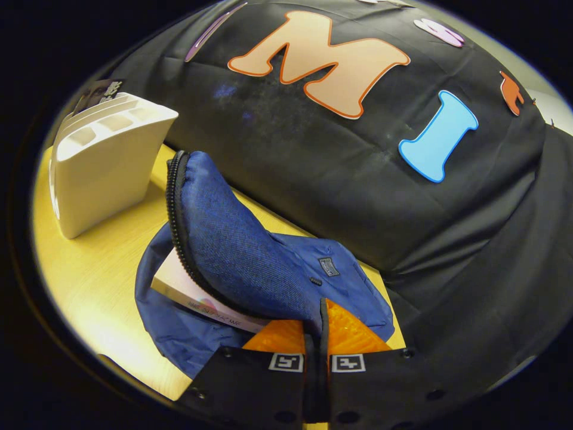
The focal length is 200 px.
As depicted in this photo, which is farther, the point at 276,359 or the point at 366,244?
the point at 366,244

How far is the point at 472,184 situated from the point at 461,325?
61.0 cm

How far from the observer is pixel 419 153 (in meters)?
0.380

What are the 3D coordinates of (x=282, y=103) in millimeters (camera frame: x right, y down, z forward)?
(-26, -313, 403)

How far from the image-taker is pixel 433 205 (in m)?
0.435

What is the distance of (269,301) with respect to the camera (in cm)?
10.3

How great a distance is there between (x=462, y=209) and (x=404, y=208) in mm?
234

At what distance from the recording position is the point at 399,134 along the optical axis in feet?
1.229

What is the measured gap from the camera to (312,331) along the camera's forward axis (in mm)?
91

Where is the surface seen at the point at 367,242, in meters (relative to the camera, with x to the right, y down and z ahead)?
(0.242, 0.095, 0.531)

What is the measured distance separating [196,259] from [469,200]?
0.697 meters

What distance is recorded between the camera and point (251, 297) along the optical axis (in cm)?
10.1

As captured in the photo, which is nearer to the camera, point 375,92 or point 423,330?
point 375,92

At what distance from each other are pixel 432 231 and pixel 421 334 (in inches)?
20.87

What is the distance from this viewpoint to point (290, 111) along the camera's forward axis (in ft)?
1.344

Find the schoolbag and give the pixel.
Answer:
(248, 262)

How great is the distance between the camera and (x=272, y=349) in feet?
0.243

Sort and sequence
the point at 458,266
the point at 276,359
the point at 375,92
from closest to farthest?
the point at 276,359, the point at 375,92, the point at 458,266
